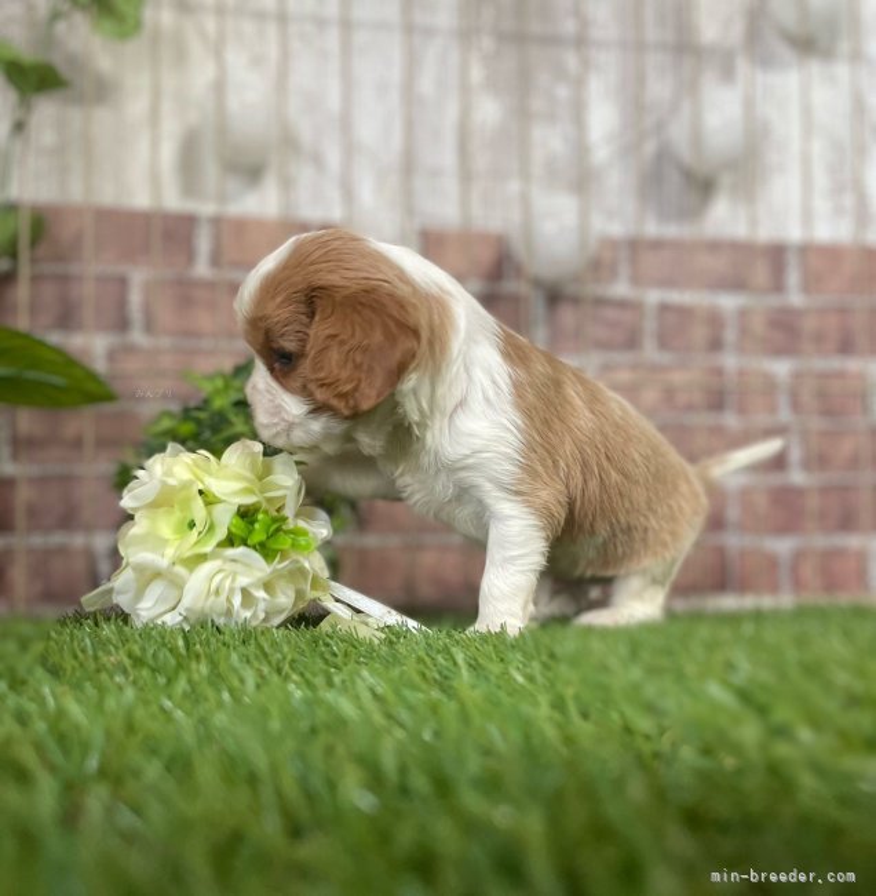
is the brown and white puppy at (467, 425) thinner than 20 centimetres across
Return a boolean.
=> True
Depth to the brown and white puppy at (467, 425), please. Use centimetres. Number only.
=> 83.6
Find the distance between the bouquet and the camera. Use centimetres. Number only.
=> 80.9
